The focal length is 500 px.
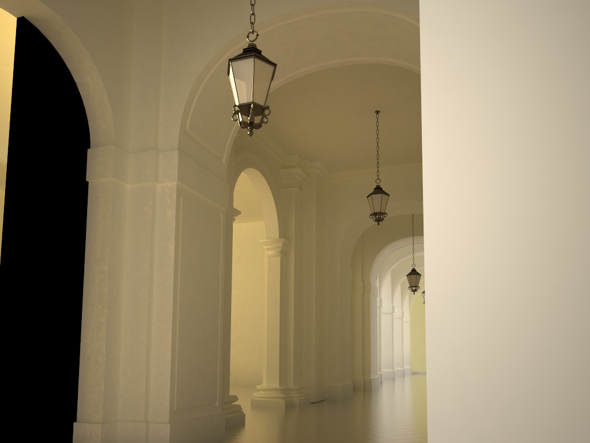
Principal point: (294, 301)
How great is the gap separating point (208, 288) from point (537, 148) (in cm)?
667

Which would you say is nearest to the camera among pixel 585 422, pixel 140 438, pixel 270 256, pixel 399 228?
pixel 585 422

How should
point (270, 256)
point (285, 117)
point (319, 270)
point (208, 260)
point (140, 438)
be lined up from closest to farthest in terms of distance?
point (140, 438) < point (208, 260) < point (285, 117) < point (270, 256) < point (319, 270)

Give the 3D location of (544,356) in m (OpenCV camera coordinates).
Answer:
(0.49, 0.11, 0.99)

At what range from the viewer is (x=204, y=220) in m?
7.40

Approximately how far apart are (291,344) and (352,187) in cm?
510

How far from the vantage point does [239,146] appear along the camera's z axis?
1116 cm

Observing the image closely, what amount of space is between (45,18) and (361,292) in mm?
14388

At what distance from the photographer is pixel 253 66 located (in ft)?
14.7

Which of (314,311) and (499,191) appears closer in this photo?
(499,191)

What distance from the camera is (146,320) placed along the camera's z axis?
655cm

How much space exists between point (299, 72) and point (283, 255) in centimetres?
611

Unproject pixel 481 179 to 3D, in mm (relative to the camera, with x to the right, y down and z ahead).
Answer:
(394, -259, 1064)

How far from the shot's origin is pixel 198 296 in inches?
282

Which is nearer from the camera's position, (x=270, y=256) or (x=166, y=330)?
(x=166, y=330)

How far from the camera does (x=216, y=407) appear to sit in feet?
24.9

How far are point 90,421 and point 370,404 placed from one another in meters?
8.34

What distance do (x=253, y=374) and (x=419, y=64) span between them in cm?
1499

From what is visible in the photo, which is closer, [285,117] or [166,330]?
[166,330]

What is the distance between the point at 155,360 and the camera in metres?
6.56

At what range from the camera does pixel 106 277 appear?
6.46m

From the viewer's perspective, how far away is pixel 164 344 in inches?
257

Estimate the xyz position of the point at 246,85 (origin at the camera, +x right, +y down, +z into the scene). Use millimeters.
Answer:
(-438, -1949, 4537)
